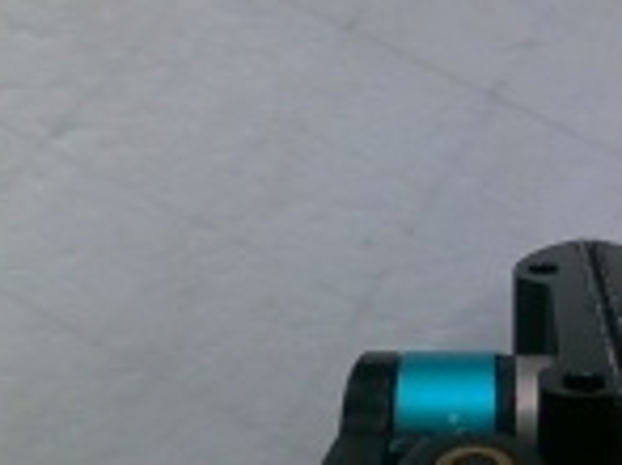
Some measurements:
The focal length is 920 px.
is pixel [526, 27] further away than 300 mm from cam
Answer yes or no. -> No.
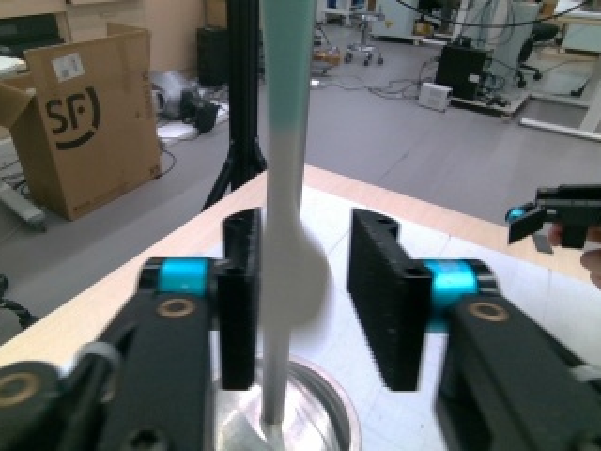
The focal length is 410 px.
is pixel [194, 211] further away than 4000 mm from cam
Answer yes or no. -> No.
